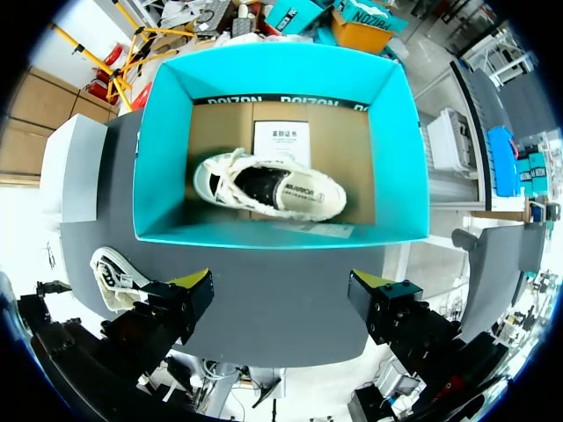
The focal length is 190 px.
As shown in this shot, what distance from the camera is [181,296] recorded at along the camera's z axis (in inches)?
2.57

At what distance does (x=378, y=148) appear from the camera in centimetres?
31.6

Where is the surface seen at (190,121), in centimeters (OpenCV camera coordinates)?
(-19.7, -18.7, 33.6)

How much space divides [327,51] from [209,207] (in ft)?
1.131

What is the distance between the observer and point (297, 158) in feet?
1.132

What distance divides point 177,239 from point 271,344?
1.112ft

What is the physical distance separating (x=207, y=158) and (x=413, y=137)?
0.369m

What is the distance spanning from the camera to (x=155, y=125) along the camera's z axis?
21.9 centimetres

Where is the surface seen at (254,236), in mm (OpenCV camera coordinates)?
(-33, 34, 224)

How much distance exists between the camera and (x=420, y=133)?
19.4 centimetres

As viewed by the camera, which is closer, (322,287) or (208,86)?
(208,86)

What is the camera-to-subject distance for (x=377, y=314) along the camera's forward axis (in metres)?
0.072

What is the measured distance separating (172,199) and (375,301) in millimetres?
330

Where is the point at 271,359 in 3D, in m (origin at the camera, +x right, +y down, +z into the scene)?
(-0.025, 0.380, 0.353)

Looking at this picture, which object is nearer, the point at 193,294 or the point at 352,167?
the point at 193,294

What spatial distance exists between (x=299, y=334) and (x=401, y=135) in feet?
1.473

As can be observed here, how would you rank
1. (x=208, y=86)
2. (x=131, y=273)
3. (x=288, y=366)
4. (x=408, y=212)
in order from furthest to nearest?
(x=288, y=366)
(x=131, y=273)
(x=208, y=86)
(x=408, y=212)

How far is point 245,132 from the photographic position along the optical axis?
343mm

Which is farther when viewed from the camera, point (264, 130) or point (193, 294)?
point (264, 130)

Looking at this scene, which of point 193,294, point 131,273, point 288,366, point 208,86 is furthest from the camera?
point 288,366

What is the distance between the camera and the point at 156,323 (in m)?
0.046

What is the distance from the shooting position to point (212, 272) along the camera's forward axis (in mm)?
350

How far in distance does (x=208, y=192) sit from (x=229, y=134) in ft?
0.434
